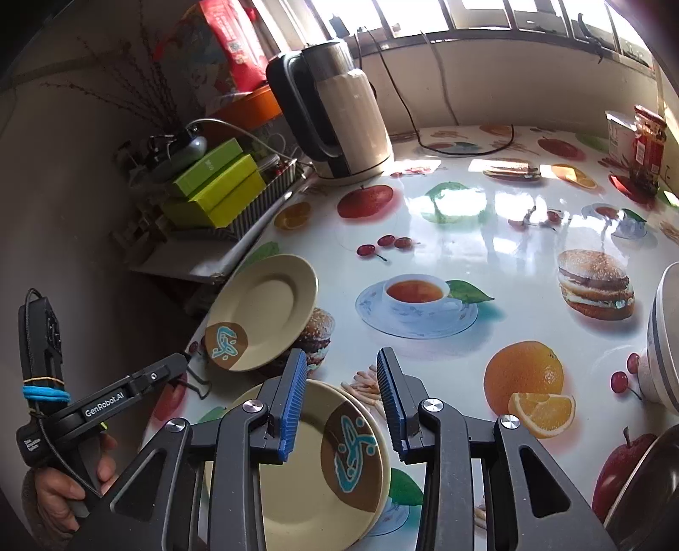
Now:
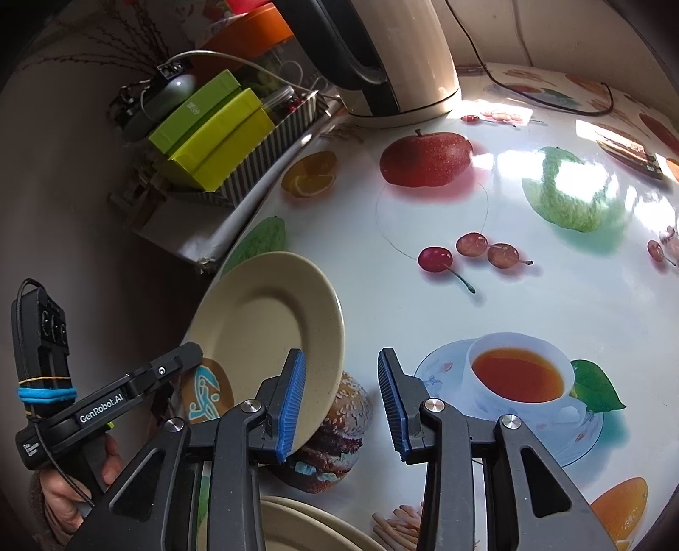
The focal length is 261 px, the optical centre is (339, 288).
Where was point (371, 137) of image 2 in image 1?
[333, 192]
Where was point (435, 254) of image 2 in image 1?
[365, 248]
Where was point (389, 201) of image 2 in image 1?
[342, 226]
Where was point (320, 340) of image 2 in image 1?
[304, 289]
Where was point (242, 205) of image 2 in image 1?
[245, 238]
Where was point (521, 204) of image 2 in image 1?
[418, 216]
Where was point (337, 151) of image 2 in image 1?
[310, 201]
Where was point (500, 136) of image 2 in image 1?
[412, 182]
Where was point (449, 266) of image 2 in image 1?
[373, 252]
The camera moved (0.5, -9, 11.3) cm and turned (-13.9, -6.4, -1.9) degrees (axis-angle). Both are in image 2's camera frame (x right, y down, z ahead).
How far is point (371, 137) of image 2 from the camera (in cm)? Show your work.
In image 1: (333, 192)
Lens distortion: too large to triangulate
Estimated depth ≈ 23.7 cm
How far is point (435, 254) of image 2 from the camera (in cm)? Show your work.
In image 1: (365, 248)
Lens distortion: small
With the camera's turn undone = (365, 248) rotated by (13.9, 6.4, 1.9) degrees = (401, 179)
Disparity in y = 179 - 254 = -75 px
Pixels from centre = 179 - 288 = -109 px
Depth = (focal length * move down - pixels from centre * move ahead) / disparity = (261 * (-9) - (-109) * 11.3) / (-75) = (-2349 - (-1231.7)) / (-75) = -1117.3 / (-75) = 14.9 cm
